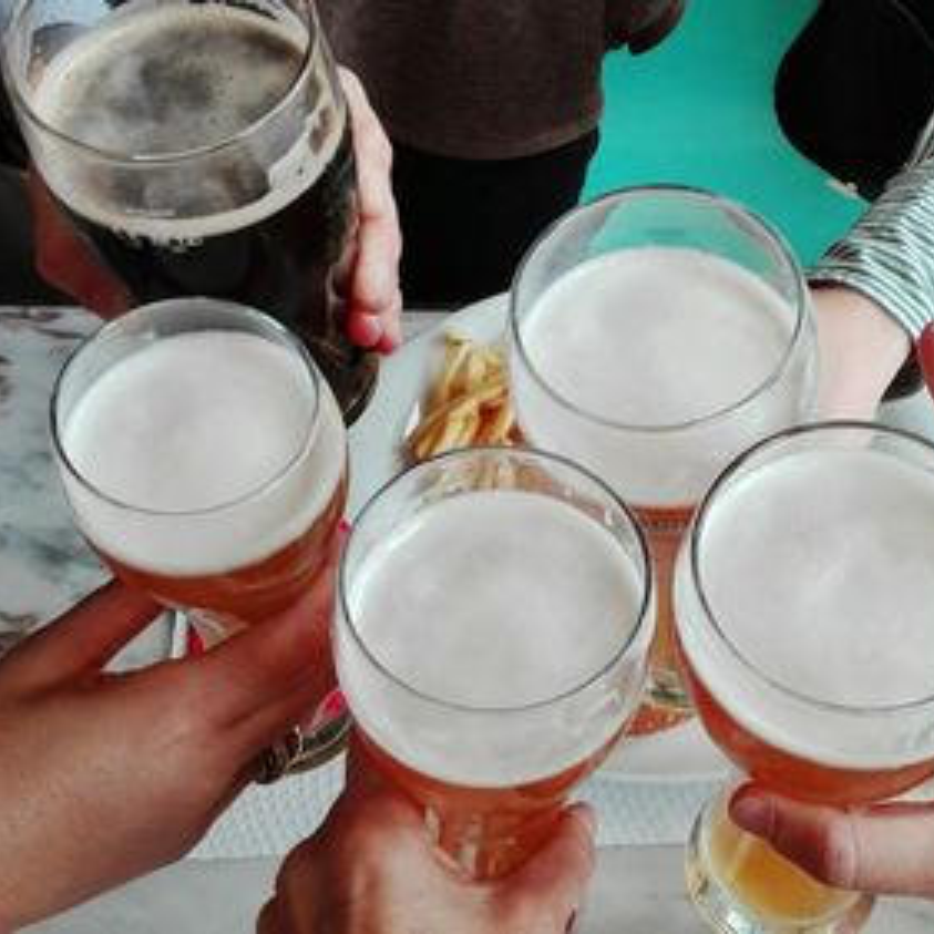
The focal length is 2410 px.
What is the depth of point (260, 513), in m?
0.770
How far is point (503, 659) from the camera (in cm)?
74.4
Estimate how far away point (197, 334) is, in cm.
82.0
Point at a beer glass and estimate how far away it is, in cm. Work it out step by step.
Pixel: (663, 360)
Opposite edges: (656, 726), (663, 187)
Apparent size = sqrt((663 - 656)**2 + (726 - 187)**2) = 539 px
Real size ~ 18.0 cm
Depth = focal length * real size / apparent size = 2410 * 18.0 / 539 = 80.5 cm
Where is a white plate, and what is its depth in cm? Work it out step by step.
Pixel: (387, 460)
Opposite edges: (387, 357), (676, 779)
Apparent size = sqrt((676 - 387)**2 + (779 - 357)**2) = 511 px
Real size ~ 20.0 cm
Depth = focal length * real size / apparent size = 2410 * 20.0 / 511 = 94.3 cm
